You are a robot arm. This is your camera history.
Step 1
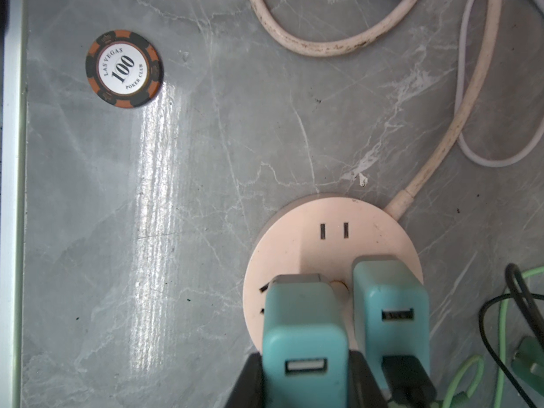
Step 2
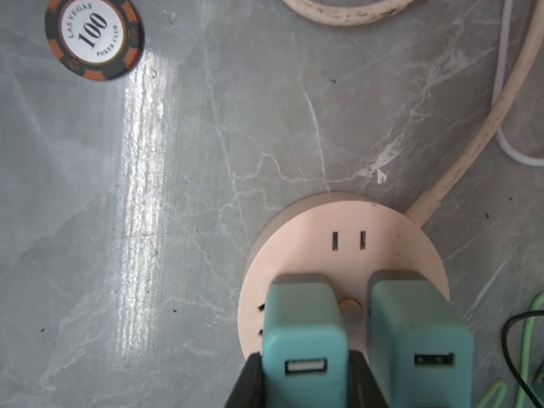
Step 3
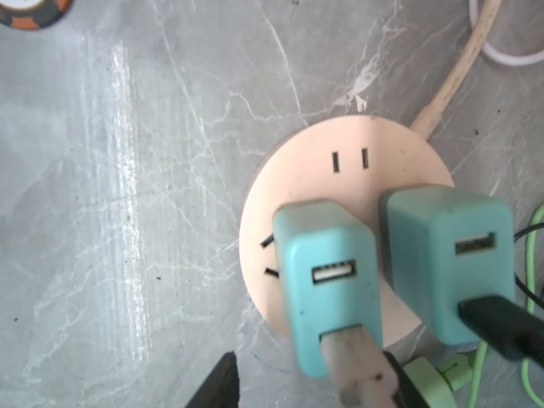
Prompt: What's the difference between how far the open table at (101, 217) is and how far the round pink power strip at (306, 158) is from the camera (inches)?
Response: 1.2 inches.

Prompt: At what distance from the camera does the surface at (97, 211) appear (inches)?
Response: 5.7 inches.

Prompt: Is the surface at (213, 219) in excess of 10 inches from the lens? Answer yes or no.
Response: No.

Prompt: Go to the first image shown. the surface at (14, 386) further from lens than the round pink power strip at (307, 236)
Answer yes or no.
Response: Yes.

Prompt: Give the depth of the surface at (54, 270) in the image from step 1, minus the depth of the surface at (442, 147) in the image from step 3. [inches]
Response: 1.6 inches.

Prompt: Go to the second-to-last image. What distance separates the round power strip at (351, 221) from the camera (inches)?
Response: 5.0 inches.

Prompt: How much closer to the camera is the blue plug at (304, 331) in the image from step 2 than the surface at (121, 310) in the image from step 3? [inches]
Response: 2.7 inches.

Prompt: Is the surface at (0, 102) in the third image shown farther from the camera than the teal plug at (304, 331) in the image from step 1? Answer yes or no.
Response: Yes.

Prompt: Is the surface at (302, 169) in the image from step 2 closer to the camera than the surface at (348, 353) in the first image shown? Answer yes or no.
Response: No.

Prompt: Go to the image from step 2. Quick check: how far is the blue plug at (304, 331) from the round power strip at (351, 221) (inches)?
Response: 2.3 inches.

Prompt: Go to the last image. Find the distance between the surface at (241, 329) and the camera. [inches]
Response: 6.2 inches.

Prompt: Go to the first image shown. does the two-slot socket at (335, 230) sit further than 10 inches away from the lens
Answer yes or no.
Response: No.

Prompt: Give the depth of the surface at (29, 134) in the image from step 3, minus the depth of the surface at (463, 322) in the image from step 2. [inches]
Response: 2.1 inches.

